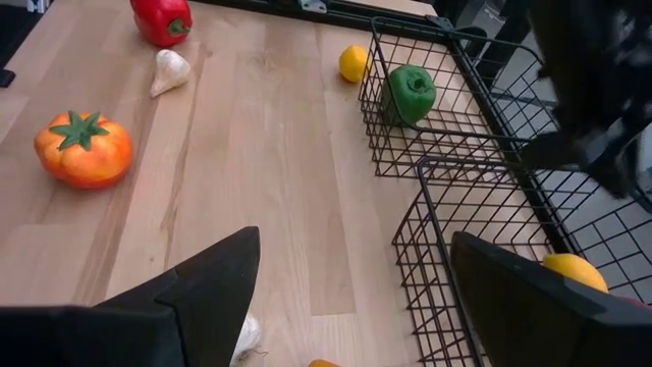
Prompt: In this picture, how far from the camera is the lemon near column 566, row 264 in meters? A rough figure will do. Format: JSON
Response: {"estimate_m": 0.38}

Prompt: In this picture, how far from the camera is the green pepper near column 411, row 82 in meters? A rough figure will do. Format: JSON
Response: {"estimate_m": 0.48}

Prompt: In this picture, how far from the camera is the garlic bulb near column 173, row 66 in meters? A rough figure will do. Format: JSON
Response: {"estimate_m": 0.43}

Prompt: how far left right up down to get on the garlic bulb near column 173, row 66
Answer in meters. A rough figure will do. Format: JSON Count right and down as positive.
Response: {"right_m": -0.22, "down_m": -0.05}

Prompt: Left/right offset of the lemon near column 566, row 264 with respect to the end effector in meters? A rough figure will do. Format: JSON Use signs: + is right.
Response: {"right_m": 0.27}

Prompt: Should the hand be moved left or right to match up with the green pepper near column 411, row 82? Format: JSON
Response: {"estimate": "right"}

